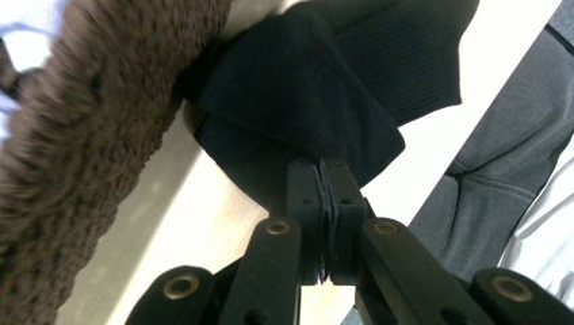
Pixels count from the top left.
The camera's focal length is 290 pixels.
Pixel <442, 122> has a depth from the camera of 21.4 centimetres.
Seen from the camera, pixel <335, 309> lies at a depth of 23.1 centimetres.
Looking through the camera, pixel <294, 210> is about 8.2 centimetres away.
